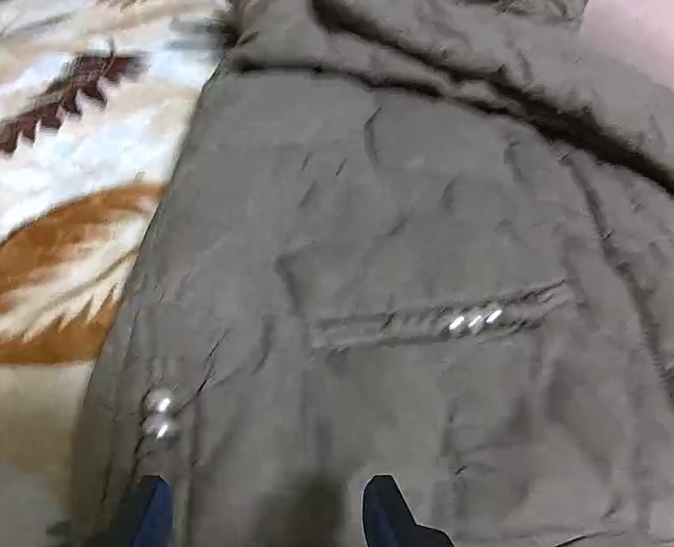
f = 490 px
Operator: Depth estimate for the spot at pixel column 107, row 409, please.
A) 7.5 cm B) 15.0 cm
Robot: B)
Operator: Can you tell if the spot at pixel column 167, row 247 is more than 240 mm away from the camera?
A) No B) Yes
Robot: A)
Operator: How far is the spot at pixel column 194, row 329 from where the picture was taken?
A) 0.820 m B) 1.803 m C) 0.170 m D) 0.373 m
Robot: C)
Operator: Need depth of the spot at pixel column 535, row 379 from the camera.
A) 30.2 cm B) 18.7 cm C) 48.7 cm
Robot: B)
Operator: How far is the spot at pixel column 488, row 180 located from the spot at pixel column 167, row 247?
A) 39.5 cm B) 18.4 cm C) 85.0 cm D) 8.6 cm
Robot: B)
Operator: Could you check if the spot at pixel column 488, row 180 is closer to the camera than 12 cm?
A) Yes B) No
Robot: B)
